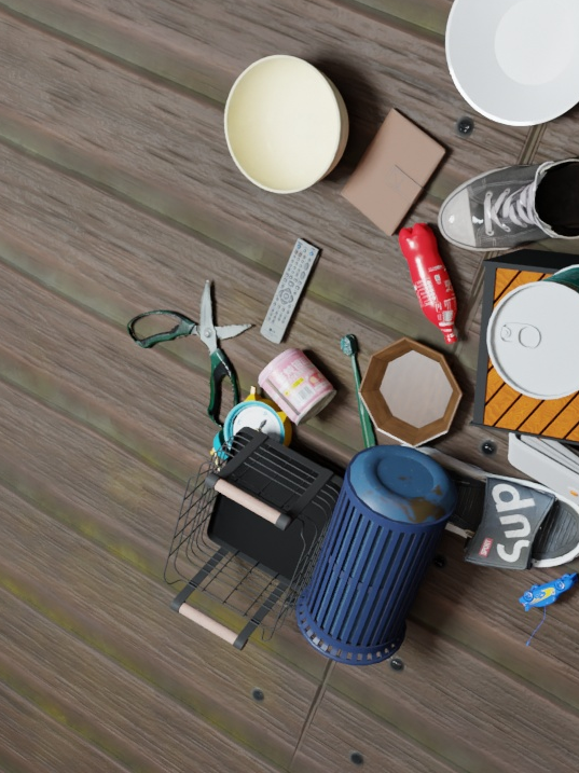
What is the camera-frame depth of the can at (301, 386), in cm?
122.5
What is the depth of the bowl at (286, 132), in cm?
114.4
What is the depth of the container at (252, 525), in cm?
122.7
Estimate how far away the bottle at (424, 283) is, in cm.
113.8
